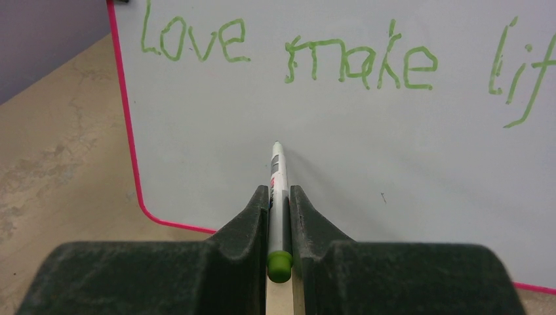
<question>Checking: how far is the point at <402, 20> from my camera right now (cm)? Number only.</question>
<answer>18.5</answer>
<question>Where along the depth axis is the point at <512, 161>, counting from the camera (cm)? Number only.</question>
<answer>20.4</answer>
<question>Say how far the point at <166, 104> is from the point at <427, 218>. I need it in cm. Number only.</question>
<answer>23.6</answer>
